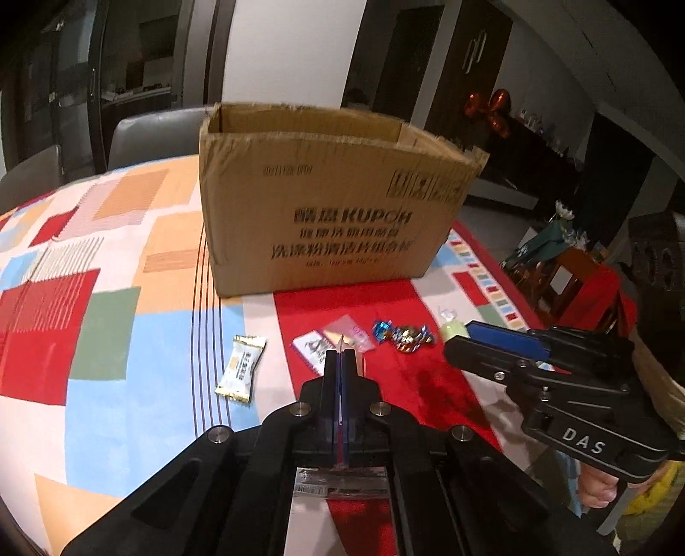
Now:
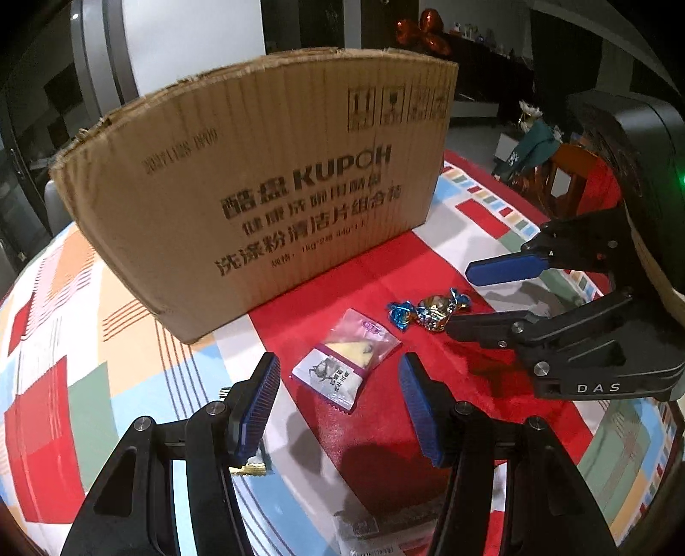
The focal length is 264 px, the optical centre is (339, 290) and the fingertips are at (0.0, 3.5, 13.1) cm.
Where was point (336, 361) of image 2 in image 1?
[326, 343]
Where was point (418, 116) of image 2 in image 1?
[436, 198]
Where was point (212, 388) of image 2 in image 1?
[228, 333]
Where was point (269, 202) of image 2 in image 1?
[323, 222]
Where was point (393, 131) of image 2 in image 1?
[416, 203]
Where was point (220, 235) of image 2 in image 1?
[284, 230]
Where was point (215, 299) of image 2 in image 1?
[258, 273]
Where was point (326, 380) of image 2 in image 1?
[315, 353]
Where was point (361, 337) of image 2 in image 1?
[349, 335]
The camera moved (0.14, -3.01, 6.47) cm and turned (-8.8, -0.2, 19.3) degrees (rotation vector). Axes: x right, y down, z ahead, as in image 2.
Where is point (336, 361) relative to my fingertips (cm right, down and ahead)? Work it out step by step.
Match in image 1: (326, 343)
Lens distortion: small
With the camera's turn undone = (326, 343) rotated by (8.8, 0.2, -19.3) degrees = (338, 304)
Parallax in y = 304 − 361 = -57 px
Pixels from centre = 304 − 290 = 14 px
Depth = (focal length × move down − pixels from centre × move ahead) / parallax = (264 × (-3.01) − 14 × 6.47) / (-57) = (-794.64 − 90.58) / (-57) = -885.22 / (-57) = 15.5 cm
Right of the camera = (x − centre x) × depth / focal length = (336 − 339) × 15.5 / 264 = -0.2 cm
Down from the camera = (y − centre y) × depth / focal length = (361 − 290) × 15.5 / 264 = 4.2 cm
Offset = (right, down, depth) − fingertips = (-0.2, 4.2, 15.5) − (0.0, 3.5, 13.1) = (-0.2, 0.7, 2.4) cm
Is that point where the fingertips would close? no
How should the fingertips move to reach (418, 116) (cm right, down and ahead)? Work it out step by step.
Match in image 1: (436, 198)
Lens distortion: too large to triangulate
Depth ≈ 13.0 cm
Right of the camera ≈ 4.8 cm
Down from the camera ≈ -10.7 cm
Offset = (right, down, depth) − fingertips = (4.8, -10.7, 13.0) − (0.0, 3.5, 13.1) = (4.8, -14.2, -0.1) cm
Is that point where the fingertips would close? no
